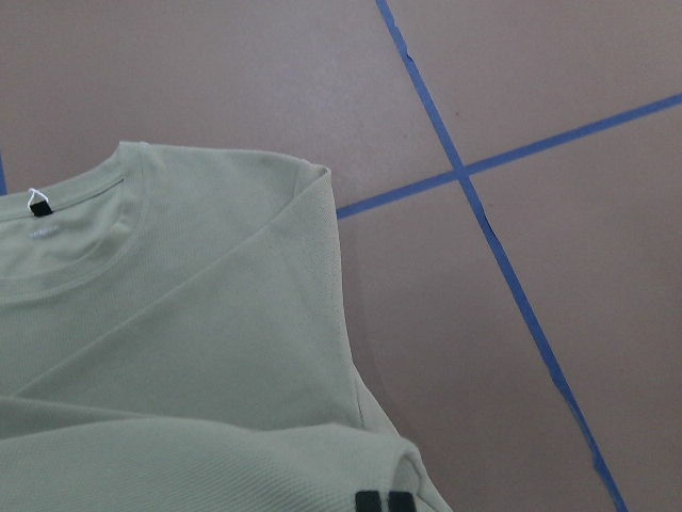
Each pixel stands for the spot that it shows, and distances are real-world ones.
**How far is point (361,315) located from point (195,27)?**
33.6 centimetres

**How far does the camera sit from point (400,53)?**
48.4 centimetres

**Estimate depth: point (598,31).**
49.1 centimetres

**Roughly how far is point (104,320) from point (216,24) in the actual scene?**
31.0 centimetres

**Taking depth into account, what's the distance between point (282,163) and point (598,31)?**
34.4 centimetres

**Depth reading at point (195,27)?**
49.6 centimetres

